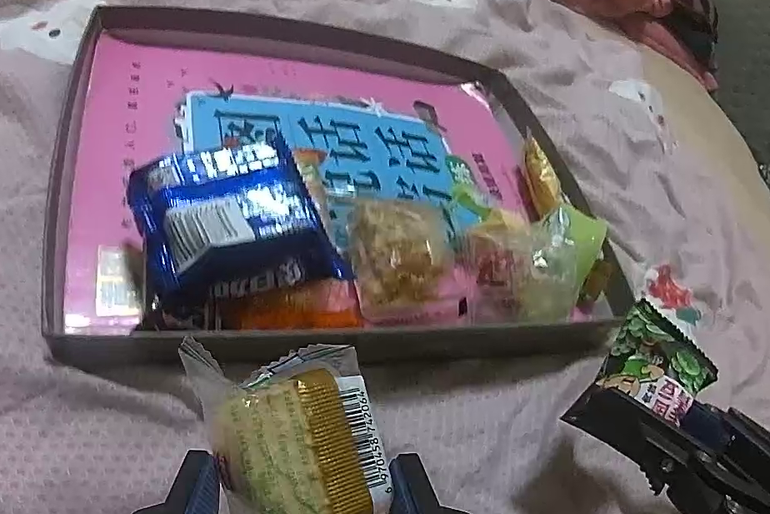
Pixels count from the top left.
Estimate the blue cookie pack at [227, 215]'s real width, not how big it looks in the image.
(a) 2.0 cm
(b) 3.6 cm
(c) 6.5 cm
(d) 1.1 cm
(c) 6.5 cm
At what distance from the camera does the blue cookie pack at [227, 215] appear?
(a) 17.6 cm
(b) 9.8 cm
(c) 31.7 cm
(a) 17.6 cm
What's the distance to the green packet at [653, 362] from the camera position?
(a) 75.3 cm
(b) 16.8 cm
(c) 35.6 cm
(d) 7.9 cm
(b) 16.8 cm
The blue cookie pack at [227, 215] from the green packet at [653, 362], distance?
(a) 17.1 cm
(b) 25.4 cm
(a) 17.1 cm
